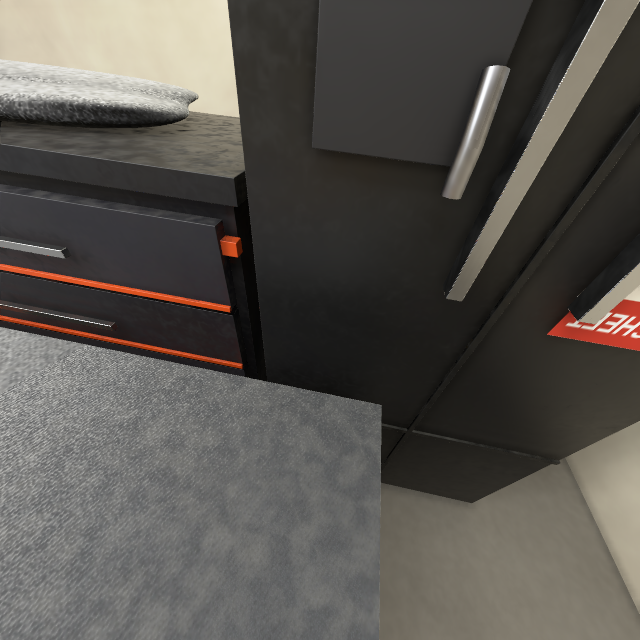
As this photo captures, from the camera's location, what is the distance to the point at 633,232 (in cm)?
40.8

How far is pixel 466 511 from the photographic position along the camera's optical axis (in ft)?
4.299

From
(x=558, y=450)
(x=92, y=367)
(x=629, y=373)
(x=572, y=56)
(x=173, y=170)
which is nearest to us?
(x=572, y=56)

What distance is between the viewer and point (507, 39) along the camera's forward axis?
284mm

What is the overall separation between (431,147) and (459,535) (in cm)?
161.6

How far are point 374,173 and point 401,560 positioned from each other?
1.519m

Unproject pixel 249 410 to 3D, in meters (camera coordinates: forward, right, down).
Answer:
(0.713, -0.192, 0.247)

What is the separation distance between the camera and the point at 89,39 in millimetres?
1116

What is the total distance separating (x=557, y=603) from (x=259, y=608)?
1.451 m

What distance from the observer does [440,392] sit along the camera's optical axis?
0.741 meters

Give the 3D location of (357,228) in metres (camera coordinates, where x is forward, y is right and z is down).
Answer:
(0.482, 0.069, -0.169)

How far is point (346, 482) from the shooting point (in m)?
0.607

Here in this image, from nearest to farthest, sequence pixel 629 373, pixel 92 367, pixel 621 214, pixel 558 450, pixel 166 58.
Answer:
pixel 621 214 < pixel 629 373 < pixel 92 367 < pixel 558 450 < pixel 166 58

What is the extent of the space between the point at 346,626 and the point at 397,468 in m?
0.832

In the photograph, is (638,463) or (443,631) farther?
(638,463)

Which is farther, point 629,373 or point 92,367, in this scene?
point 92,367

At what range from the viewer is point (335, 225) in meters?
0.486

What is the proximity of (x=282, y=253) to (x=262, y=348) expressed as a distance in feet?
1.953

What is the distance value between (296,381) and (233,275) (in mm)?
390

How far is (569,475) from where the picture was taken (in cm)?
147.5

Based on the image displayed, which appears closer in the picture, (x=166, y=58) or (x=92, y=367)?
(x=92, y=367)

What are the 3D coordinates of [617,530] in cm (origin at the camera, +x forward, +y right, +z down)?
(122.4, 139.3, 98.5)

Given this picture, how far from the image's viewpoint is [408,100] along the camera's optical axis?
0.331m
